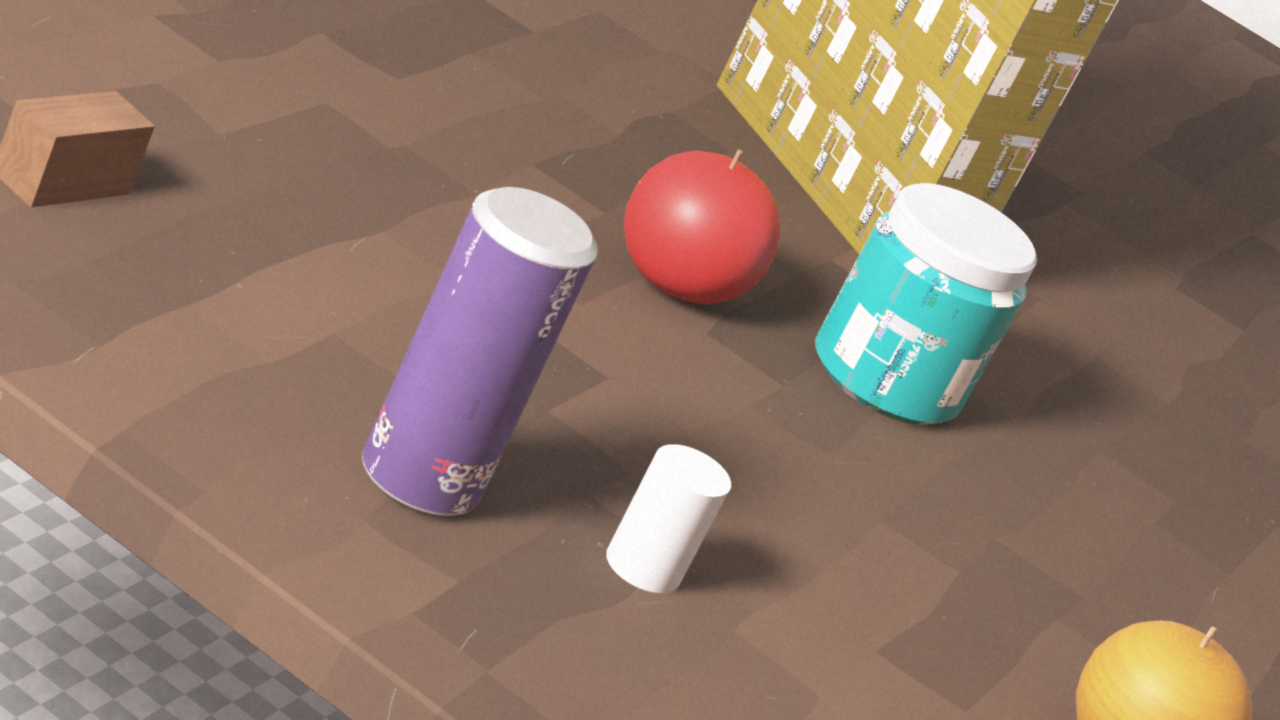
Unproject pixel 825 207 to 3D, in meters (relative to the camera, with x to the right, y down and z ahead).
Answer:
(0.103, -0.085, 1.573)

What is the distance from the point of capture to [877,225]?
139.2 cm

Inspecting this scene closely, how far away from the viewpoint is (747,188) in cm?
138.5

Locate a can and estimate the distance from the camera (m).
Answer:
(479,351), 1.116 m

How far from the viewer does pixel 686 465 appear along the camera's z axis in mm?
1172

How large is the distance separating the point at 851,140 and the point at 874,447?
250 millimetres

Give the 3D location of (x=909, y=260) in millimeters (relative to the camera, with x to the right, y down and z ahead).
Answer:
(131, -48, 1367)

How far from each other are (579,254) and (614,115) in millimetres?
472

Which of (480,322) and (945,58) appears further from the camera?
(945,58)

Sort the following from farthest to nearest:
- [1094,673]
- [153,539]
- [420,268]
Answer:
[420,268]
[1094,673]
[153,539]

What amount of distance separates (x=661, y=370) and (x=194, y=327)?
9.65 inches

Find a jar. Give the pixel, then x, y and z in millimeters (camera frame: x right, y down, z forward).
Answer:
[926, 304], at (139, -27, 1366)

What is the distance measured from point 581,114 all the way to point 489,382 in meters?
0.45

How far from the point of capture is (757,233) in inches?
54.37

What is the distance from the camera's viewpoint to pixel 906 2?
1529mm

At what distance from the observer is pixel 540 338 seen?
1120mm

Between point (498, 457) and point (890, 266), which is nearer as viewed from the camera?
point (498, 457)

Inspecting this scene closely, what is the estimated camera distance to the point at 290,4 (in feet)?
4.97

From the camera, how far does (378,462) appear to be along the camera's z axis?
3.787ft
